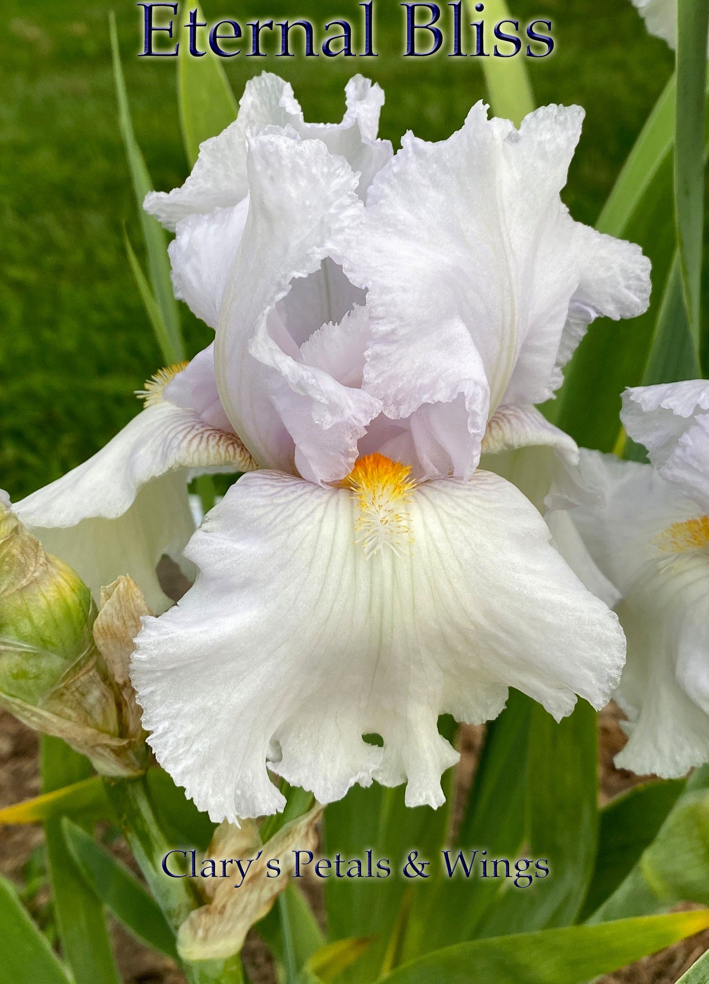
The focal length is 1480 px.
| the white iris flower @ (380, 461) length (cm) | 15.9 |
| depth at the white iris flower @ (380, 461) (cm) | 35.1 |
| Euclidean the white iris flower @ (380, 461)–the dried papery bud sheath @ (121, 644) (cm) | 7.4 |
